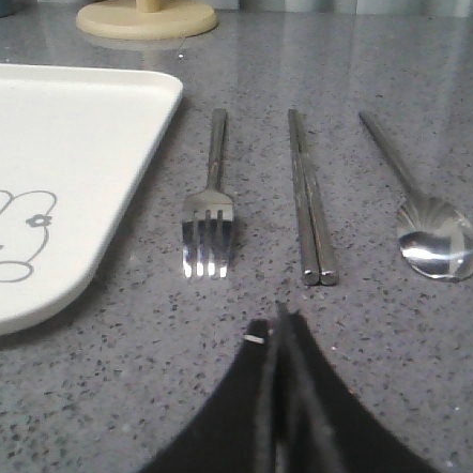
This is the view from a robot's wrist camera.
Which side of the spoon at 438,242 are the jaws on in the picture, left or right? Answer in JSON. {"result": "left"}
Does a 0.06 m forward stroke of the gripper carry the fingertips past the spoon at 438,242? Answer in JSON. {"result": false}
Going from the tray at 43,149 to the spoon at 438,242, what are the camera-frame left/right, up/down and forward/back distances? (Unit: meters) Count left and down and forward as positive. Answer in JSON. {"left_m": -0.212, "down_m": 0.051, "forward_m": -0.067}
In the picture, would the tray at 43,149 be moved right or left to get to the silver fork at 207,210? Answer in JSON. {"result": "right"}
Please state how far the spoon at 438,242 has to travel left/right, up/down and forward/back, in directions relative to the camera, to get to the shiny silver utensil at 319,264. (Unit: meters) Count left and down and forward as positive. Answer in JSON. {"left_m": 0.057, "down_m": 0.009, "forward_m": -0.019}
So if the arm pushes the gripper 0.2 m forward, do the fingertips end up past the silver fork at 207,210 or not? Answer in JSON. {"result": true}
